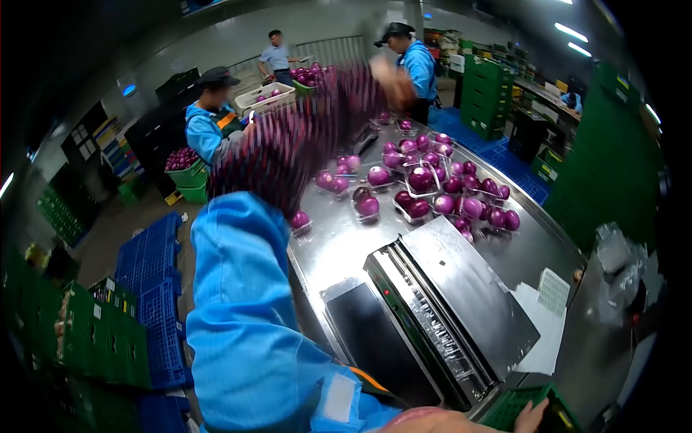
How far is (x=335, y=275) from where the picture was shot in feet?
2.428

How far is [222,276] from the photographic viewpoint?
0.545ft

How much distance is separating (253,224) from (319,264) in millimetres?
608

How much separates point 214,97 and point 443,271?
146.0cm

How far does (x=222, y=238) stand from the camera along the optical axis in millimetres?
179

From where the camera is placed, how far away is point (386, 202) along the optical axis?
0.969 metres

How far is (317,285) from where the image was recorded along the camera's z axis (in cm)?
71.9

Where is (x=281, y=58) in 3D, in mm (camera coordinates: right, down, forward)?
(-963, -3060, 3229)

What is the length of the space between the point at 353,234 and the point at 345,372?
72.6 centimetres

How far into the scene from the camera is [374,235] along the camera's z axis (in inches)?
34.15

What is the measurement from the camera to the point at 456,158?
1101 millimetres

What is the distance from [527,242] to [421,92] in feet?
3.532

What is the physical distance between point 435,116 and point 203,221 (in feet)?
5.621

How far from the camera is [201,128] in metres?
1.033

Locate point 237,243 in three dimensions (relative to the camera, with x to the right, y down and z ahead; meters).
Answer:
(-0.083, 0.018, 0.180)

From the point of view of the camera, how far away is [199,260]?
17.0 cm

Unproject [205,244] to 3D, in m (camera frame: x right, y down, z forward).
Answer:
(-0.114, 0.019, 0.174)
